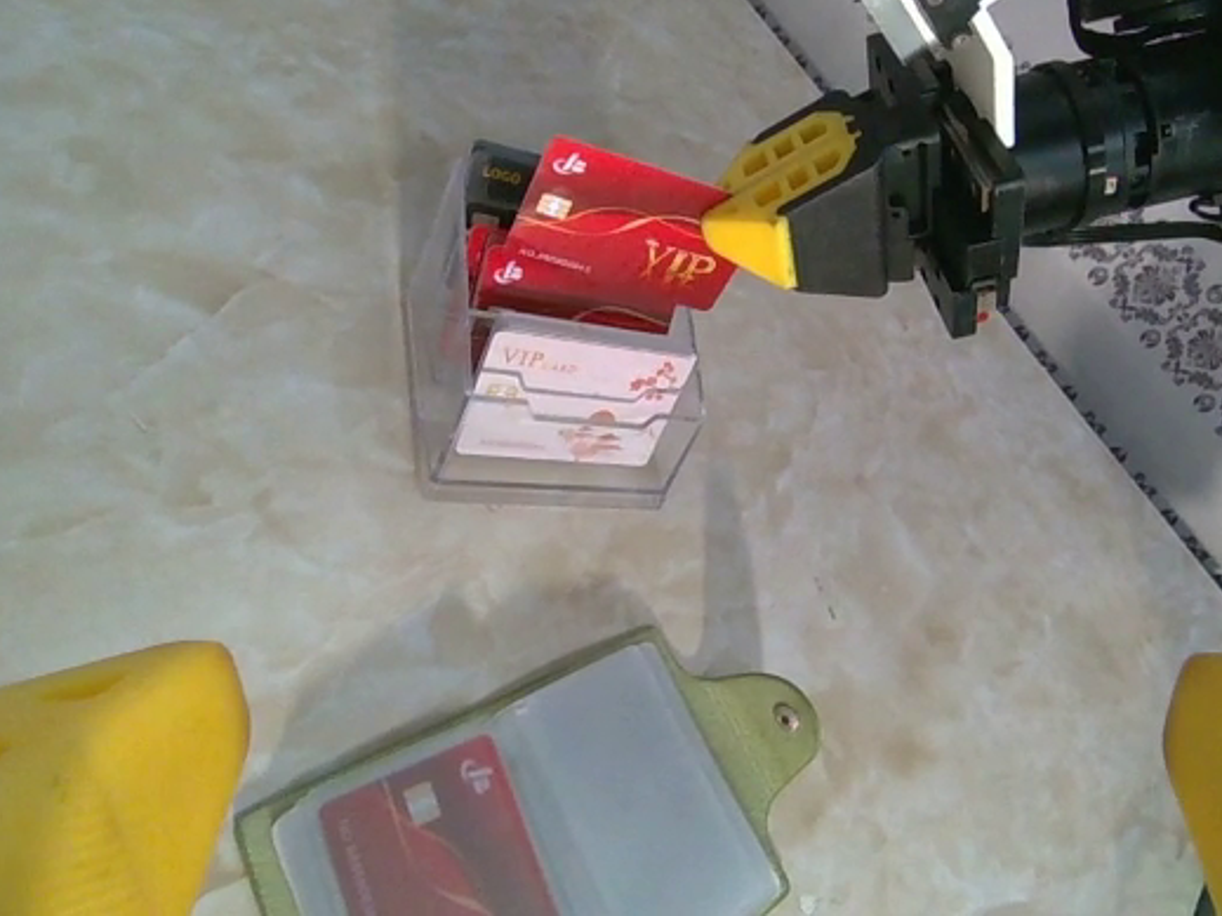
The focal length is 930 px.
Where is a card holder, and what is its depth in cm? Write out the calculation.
Pixel: (533, 408)
Opposite edges: (407, 329), (692, 336)
Span in pixels = sqrt((692 - 407)^2 + (336 - 329)^2) = 285 px
True span ≈ 11.6 cm
Depth = focal length * true span / span in pixels = 930 * 11.6 / 285 = 37.9 cm
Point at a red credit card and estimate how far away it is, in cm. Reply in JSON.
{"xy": [427, 839], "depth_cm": 26.7}
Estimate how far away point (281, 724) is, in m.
0.273
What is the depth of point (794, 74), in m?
0.705
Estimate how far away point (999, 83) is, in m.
0.283
